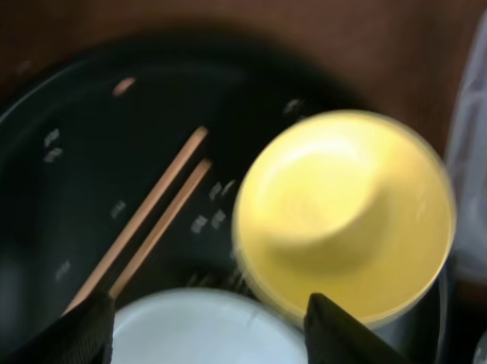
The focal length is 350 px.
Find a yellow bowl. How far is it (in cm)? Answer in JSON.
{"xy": [345, 209], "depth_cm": 22.5}
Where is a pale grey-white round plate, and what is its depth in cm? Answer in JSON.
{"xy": [199, 332], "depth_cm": 24.5}
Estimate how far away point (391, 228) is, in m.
0.212
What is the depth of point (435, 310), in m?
0.224
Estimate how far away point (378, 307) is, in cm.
19.5
